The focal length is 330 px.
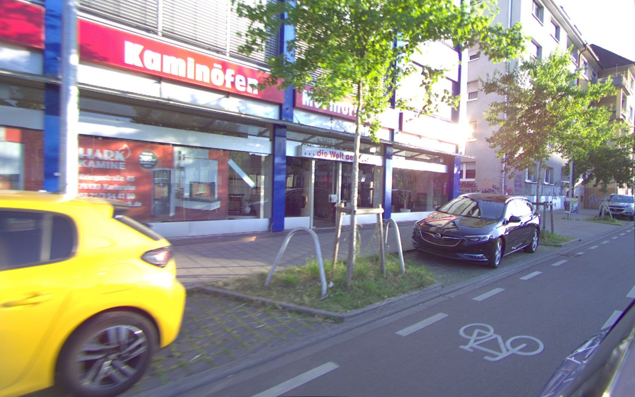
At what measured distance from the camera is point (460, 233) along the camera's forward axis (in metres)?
6.87

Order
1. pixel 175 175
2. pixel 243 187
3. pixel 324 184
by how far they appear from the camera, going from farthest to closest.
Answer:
pixel 324 184 → pixel 243 187 → pixel 175 175

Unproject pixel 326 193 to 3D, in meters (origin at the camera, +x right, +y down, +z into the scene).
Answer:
(0.63, -0.05, 15.18)

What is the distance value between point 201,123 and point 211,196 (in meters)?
2.46

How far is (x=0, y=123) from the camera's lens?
5.89 meters

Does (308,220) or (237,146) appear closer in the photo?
(237,146)

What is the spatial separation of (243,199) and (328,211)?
16.6 ft

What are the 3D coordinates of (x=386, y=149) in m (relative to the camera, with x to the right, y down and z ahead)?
(2.86, -1.69, 12.77)

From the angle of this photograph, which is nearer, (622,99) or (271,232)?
(271,232)

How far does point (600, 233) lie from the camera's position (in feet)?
43.1

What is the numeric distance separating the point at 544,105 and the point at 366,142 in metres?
6.01

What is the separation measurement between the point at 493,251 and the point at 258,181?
23.2 feet

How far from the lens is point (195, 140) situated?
8.11 meters

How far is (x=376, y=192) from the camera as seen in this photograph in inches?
518

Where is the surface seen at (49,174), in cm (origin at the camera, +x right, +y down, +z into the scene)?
(-501, -37, 623)

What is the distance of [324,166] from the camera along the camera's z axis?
49.9ft

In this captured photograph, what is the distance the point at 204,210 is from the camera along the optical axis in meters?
8.37

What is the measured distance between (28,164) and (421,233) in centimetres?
798

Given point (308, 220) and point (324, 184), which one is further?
point (324, 184)

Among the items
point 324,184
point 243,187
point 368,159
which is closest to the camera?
point 243,187

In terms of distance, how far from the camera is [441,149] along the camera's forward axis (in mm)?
13346

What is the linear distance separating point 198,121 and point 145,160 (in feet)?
7.62

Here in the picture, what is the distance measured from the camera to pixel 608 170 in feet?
62.1
